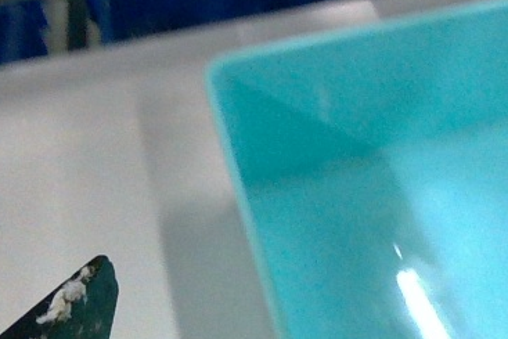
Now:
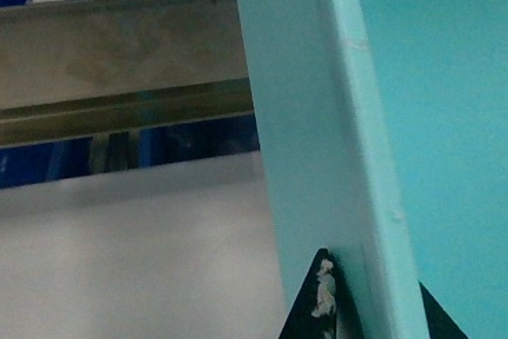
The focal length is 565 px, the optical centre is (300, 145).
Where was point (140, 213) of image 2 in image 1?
[83, 100]
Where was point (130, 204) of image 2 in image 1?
[70, 91]
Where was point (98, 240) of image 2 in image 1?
[36, 132]
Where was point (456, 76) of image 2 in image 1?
out of view
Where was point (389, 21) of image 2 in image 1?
out of view
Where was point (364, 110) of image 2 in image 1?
moved
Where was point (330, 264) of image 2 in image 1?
on the gripper
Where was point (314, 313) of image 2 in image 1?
on the gripper
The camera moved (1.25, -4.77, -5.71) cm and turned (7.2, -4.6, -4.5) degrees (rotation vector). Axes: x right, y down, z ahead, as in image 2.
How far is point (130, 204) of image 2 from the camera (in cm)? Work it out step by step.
Same point in image 1: (70, 91)
Lens distortion: small
Corrected for the turn = (70, 91) rotated by (-7.2, 4.6, 4.5) degrees = (124, 147)
Parallax in y = 147 - 204 = -57 px
Pixels from centre = 147 - 145 = 2 px
Depth = (focal length * move down - pixels from centre * move ahead) / parallax = (565 * (-4.77) - 2 * (-5.71)) / (-57) = (-2695.05 - (-11.42)) / (-57) = -2683.63 / (-57) = 47.1 cm
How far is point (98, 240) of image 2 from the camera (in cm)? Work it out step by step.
Same point in image 1: (36, 132)
Lens distortion: small
Corrected for the turn = (36, 132) rotated by (-7.2, 4.6, 4.5) degrees = (88, 184)
Parallax in y = 184 - 240 = -56 px
Pixels from centre = 184 - 145 = 39 px
Depth = (focal length * move down - pixels from centre * move ahead) / parallax = (565 * (-4.77) - 39 * (-5.71)) / (-56) = (-2695.05 - (-222.69)) / (-56) = -2472.36 / (-56) = 44.1 cm
